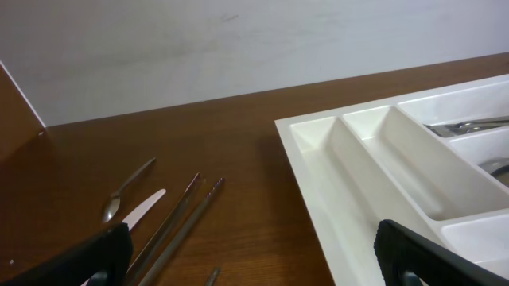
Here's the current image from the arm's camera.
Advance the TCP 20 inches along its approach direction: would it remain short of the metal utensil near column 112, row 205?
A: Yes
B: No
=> B
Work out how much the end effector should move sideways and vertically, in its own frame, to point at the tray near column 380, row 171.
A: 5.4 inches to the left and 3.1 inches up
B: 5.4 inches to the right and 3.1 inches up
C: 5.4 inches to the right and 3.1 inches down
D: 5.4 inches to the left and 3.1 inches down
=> C
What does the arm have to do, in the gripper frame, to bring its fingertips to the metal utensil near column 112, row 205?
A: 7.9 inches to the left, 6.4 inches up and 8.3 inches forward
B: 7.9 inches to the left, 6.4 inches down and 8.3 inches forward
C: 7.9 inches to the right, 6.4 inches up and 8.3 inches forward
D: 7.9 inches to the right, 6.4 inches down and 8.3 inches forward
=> B
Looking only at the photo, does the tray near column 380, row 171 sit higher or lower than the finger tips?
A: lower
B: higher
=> B
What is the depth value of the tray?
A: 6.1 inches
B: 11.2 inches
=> B
